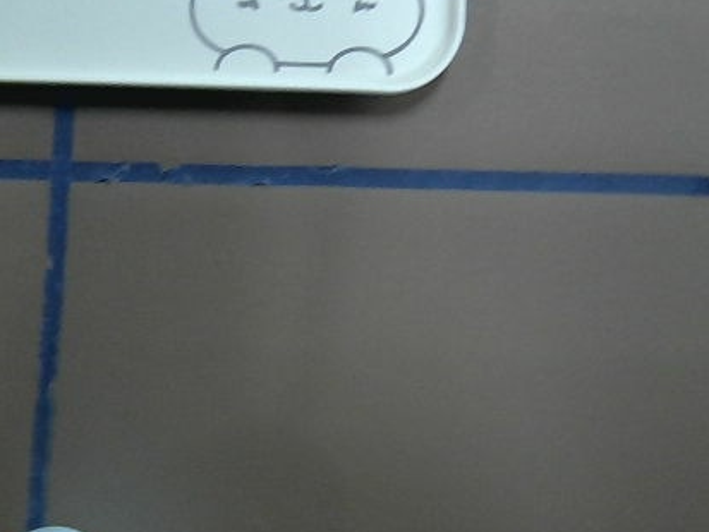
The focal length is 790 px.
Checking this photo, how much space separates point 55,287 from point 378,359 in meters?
0.159

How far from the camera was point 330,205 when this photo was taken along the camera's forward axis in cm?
37.9

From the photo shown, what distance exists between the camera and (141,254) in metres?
0.379

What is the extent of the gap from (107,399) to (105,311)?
42 millimetres

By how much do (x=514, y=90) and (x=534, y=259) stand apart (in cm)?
8.2

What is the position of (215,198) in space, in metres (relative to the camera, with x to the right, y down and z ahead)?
(-0.067, -0.033, 0.379)

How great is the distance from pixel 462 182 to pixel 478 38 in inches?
2.77

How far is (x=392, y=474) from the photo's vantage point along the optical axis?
1.230 ft

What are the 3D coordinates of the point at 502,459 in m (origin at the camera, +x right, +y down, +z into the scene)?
(0.068, 0.090, 0.375)

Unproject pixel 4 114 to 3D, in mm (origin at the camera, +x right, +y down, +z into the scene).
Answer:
(-172, -74, 382)

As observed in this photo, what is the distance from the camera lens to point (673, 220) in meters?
0.377

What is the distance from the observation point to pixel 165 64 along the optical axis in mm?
379

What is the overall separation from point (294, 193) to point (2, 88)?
153 millimetres

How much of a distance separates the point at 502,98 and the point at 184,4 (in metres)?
0.161

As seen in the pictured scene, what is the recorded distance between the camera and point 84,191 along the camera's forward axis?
0.380m

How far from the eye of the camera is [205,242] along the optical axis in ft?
1.243

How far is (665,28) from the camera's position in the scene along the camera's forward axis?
380 mm

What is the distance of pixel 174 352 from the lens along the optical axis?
37.8 cm
